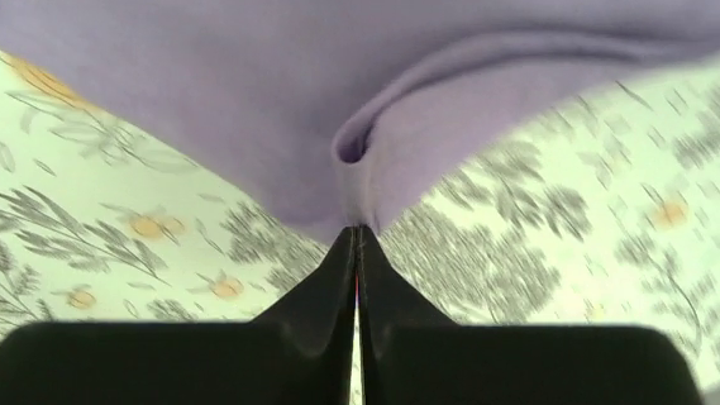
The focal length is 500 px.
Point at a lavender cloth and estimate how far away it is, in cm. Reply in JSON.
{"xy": [328, 28], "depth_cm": 15.5}
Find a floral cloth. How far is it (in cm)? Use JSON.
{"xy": [618, 210], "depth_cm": 20.4}
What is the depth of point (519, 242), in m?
0.213
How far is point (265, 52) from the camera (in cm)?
15.9
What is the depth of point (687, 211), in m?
0.205
